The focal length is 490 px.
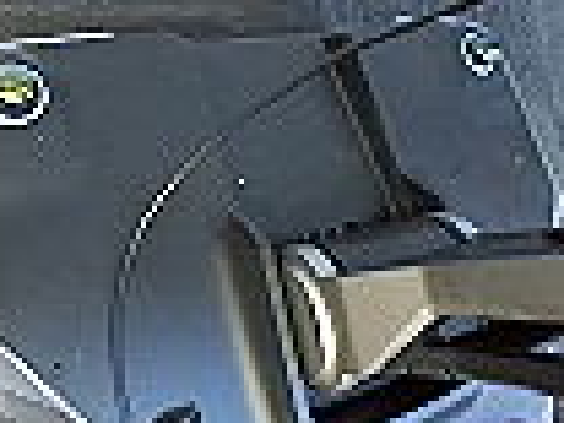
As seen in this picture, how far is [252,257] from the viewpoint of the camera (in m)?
0.420

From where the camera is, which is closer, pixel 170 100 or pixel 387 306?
pixel 387 306

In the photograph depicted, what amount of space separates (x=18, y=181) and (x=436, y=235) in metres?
0.355

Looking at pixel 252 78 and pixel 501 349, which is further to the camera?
pixel 252 78

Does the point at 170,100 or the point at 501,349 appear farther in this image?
the point at 170,100

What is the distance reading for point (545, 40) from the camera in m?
1.128

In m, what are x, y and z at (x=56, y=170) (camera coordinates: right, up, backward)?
(-0.190, 0.034, -0.403)

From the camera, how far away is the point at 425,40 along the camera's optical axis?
2.030 ft

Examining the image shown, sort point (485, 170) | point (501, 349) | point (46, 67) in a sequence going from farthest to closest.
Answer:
1. point (485, 170)
2. point (46, 67)
3. point (501, 349)

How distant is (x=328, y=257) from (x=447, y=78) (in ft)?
1.139

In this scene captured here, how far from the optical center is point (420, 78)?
59.9cm

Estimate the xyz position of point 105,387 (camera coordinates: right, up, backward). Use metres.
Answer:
(-0.139, -0.139, -0.372)

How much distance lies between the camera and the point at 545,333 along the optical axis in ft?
0.973

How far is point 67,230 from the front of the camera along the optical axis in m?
0.393

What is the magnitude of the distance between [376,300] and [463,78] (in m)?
0.413

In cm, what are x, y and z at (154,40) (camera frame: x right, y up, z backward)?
(-12.6, 16.8, -47.7)

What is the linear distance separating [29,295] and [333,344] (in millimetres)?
238

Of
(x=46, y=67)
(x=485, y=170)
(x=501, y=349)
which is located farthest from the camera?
(x=485, y=170)

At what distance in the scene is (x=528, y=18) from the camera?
111.6 cm

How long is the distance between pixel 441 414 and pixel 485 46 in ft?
1.474

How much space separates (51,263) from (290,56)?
0.363 meters

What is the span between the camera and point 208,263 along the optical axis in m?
0.430

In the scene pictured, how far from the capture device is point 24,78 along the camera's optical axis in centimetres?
40.3
